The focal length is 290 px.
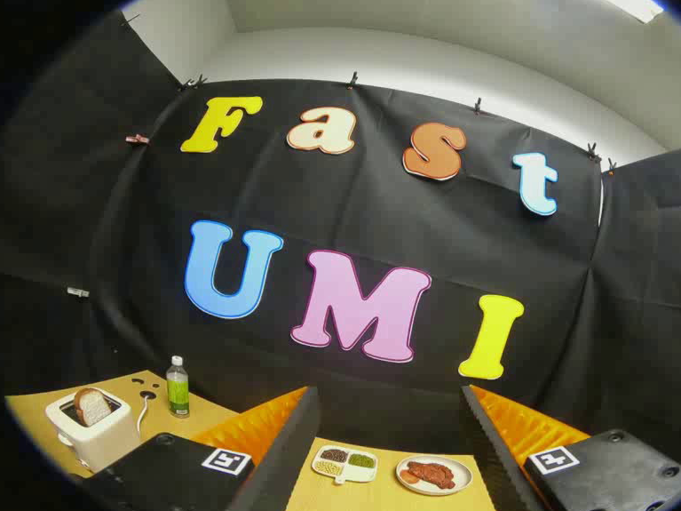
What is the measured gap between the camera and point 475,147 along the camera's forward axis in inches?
33.95

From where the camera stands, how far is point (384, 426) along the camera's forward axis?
2.334 feet

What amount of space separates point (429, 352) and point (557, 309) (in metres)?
0.464

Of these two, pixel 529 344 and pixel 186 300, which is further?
pixel 186 300

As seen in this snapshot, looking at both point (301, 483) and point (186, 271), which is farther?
point (186, 271)

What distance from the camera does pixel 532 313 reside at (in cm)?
74.1

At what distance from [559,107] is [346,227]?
1293 mm

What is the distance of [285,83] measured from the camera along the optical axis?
3.221ft

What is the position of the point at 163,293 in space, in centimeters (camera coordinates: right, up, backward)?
(-61.0, -13.3, -85.3)

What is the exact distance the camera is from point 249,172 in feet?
2.955

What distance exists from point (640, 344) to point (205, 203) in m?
1.500

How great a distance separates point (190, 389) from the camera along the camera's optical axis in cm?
78.5

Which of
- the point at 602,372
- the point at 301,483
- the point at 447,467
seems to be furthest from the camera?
the point at 602,372

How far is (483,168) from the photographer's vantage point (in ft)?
2.766

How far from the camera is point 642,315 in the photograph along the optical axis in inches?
20.05

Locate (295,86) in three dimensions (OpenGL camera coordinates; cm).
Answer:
(-21.8, 76.7, -97.2)

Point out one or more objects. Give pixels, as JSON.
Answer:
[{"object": "bread slice", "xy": [92, 406]}]

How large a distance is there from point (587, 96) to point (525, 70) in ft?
1.478
